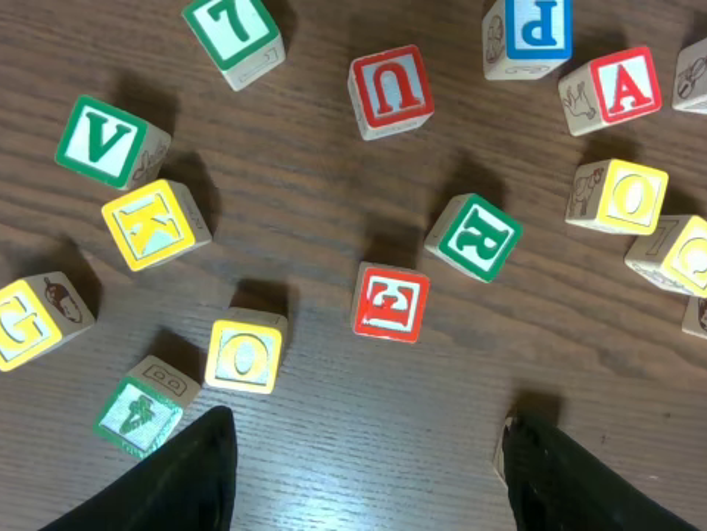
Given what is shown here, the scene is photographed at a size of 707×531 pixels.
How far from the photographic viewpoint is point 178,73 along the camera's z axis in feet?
0.738

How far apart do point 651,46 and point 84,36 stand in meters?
0.275

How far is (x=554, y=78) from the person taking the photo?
23.5cm

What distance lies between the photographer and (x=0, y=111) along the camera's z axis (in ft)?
0.728

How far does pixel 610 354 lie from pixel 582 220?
0.258 feet

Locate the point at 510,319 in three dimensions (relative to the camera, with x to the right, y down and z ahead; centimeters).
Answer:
(8.1, 2.8, 24.5)

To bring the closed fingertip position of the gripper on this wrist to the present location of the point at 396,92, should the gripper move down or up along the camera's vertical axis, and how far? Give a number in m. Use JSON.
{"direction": "up", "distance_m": 0.107}

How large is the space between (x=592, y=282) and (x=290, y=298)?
0.512 ft

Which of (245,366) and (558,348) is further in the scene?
(558,348)

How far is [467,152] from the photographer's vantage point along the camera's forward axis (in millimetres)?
236

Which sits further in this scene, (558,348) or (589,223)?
(558,348)

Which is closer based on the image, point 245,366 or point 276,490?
point 245,366

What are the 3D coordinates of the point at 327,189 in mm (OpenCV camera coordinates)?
(-12, -37, 234)

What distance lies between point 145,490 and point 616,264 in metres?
0.248

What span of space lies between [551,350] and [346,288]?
112 mm

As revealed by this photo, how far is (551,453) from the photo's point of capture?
0.237 feet

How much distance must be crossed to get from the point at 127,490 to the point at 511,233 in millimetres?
183

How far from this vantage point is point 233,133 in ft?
0.750

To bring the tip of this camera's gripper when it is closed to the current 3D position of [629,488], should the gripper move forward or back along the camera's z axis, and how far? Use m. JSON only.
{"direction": "back", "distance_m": 0.033}

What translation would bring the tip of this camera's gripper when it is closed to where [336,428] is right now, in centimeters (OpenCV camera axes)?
(-1.0, 4.9, 14.9)

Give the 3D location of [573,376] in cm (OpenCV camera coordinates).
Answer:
(11.7, 5.9, 24.9)

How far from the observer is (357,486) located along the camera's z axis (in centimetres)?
24.8

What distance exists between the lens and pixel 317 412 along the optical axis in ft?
0.798

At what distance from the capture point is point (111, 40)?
22.2 centimetres

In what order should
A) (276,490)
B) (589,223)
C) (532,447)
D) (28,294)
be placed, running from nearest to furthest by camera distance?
(532,447) < (28,294) < (589,223) < (276,490)

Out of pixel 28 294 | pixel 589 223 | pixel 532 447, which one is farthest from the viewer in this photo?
pixel 589 223

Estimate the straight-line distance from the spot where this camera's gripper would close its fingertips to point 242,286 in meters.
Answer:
0.153
